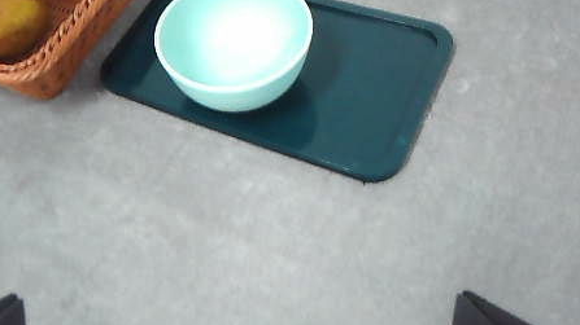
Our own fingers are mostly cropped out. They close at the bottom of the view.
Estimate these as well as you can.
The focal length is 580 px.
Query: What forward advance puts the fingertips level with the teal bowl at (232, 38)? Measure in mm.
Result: 393 mm
